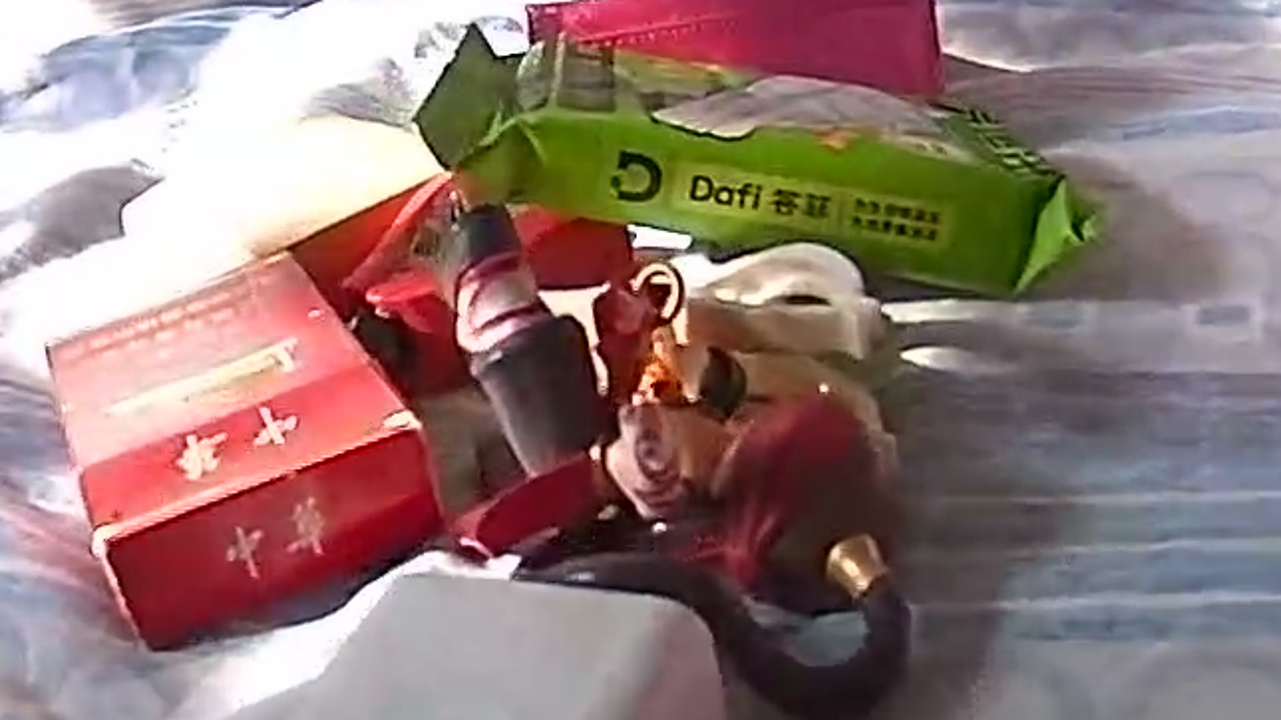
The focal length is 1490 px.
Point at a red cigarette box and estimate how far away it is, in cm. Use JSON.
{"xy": [251, 466], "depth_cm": 24.0}
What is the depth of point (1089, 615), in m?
0.198
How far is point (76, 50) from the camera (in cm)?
53.2
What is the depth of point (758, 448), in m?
0.208
